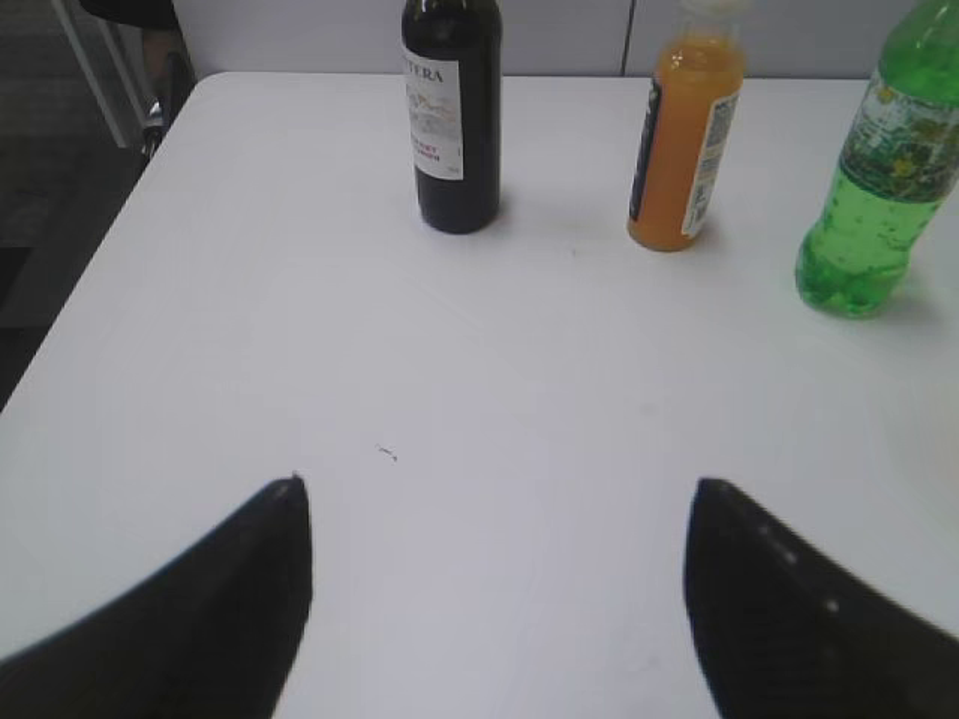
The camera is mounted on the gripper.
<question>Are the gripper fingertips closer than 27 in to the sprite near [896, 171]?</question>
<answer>Yes</answer>
